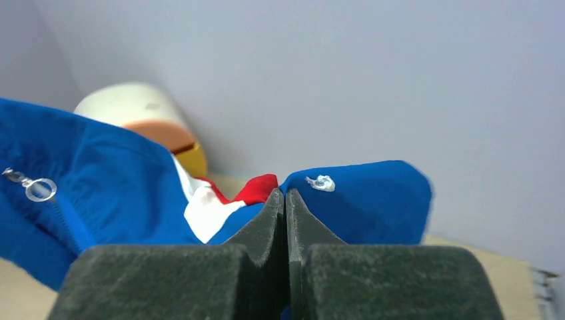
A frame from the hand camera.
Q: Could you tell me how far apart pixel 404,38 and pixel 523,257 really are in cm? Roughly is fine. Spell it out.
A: Fifty-one centimetres.
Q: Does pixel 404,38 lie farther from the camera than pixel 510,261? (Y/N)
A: N.
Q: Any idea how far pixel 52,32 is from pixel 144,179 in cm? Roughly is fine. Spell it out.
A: Seventy centimetres.
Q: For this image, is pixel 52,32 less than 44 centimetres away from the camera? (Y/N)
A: N.
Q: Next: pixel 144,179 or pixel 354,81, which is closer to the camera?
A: Pixel 144,179.
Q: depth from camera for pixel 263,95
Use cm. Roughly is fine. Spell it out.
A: Fifty-eight centimetres.
